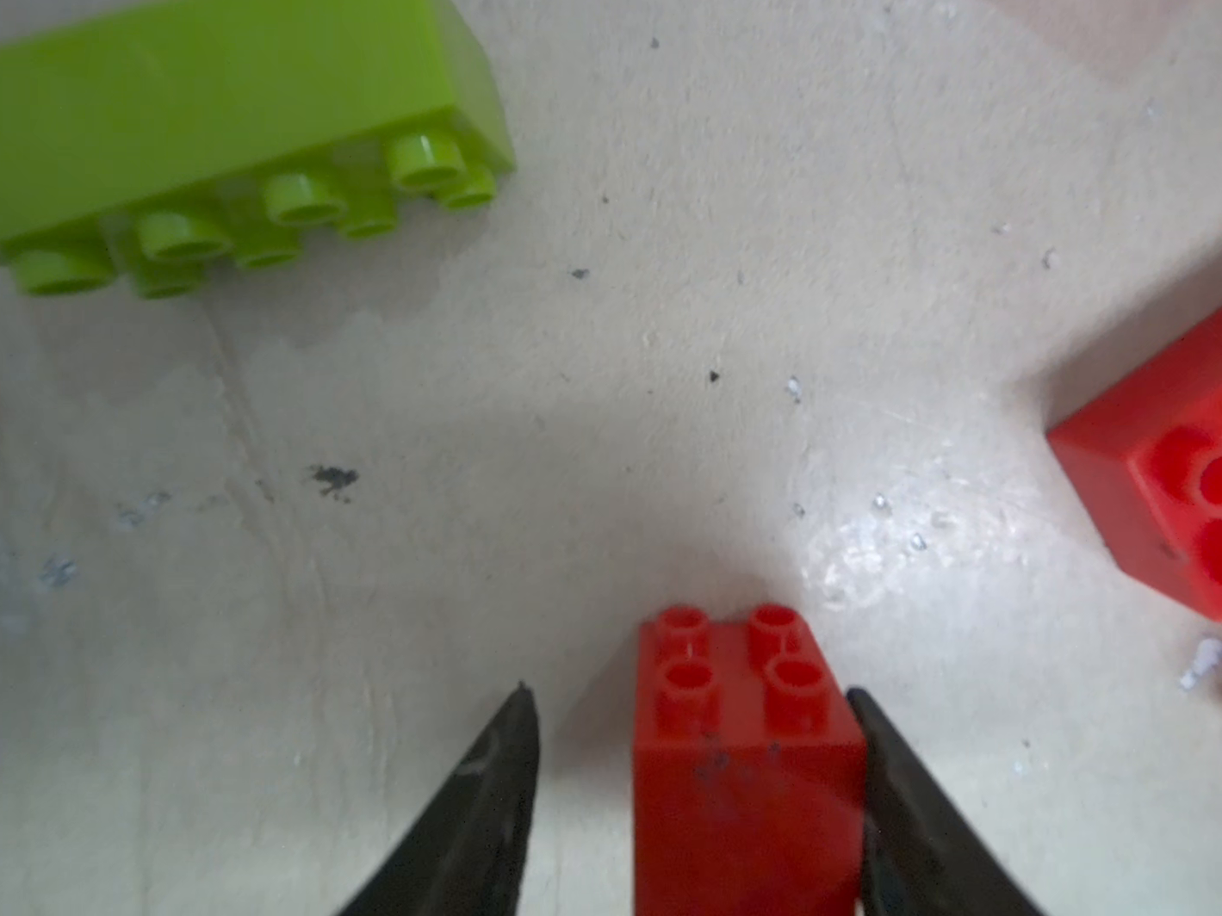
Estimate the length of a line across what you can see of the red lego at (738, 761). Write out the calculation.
Real span ≈ 3.1 cm
Endpoints: (633, 761), (865, 761)
Apparent span = 865 - 633 = 232 px
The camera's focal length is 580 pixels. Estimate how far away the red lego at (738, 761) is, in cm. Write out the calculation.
Distance = focal length × real span / apparent span = 580 × 3.1 / 232 = 7.8 cm
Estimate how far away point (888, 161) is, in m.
0.10
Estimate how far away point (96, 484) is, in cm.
10.0
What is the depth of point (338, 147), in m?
0.07
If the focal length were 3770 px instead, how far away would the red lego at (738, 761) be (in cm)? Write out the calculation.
Distance = focal length × real span / apparent span = 3770 × 3.1 / 232 = 50.4 cm
